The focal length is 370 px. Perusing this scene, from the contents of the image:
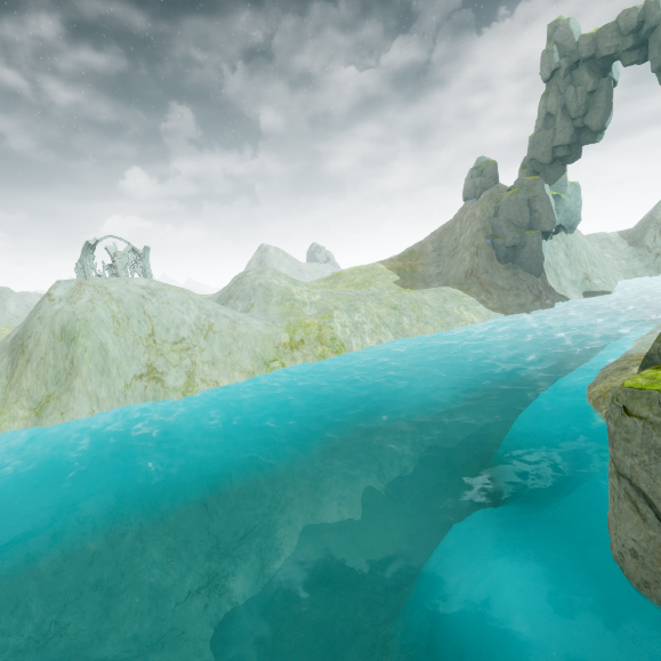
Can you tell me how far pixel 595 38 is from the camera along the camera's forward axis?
37.3m

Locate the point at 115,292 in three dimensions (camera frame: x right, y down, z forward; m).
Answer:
(-15.61, -2.74, 26.39)

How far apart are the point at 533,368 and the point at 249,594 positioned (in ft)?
93.9

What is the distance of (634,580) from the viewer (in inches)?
298

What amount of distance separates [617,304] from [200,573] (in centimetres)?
4891

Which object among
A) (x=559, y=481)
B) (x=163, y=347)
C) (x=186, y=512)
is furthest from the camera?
(x=163, y=347)

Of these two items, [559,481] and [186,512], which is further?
[186,512]

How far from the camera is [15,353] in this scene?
81.8 feet

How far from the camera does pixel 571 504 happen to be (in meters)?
11.4

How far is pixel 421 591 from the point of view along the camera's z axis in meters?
12.0

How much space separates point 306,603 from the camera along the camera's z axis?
15.7 metres

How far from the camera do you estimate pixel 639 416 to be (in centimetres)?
727

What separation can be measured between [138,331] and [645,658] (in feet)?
91.6

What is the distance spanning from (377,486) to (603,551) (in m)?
14.4

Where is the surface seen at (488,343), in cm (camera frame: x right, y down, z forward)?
(1455, 116, 3391)

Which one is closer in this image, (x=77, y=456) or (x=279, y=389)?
(x=77, y=456)

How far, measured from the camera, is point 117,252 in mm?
49105

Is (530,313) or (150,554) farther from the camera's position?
(530,313)

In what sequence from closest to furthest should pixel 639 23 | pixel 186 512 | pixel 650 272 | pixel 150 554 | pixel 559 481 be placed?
pixel 559 481 < pixel 150 554 < pixel 186 512 < pixel 639 23 < pixel 650 272

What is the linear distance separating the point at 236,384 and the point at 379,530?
524 inches

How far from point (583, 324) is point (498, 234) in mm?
13629

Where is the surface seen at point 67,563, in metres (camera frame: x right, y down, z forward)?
(-12.25, 10.87, 16.93)

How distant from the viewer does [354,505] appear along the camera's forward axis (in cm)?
2055
